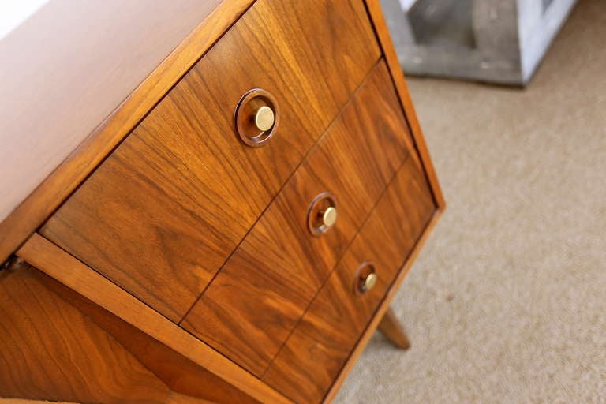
Q1. How far into the scene is the surface at (148,129), counting from the camera in metres? Number only.
A1. 0.85

Q2. Estimate how far from the lens the tapered wooden leg seen at (394,330) is. Use metres. Number only.
A2. 1.44

Q3. Find the distance between the drawer front seen at (289,239) and the camera. Use metres. Number only.
A3. 1.03

